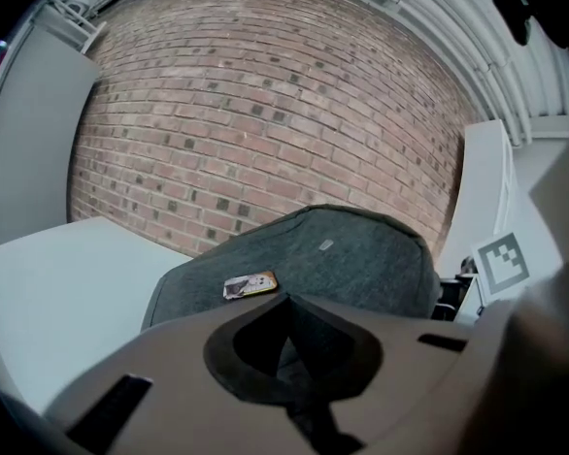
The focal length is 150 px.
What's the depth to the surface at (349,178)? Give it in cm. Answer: 50.6
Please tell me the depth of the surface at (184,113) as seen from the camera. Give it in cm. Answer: 39.0
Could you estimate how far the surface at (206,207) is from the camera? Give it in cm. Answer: 48.6
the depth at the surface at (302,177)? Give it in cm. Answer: 49.1
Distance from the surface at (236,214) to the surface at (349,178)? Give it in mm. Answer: 436
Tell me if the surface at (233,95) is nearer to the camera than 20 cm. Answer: nope
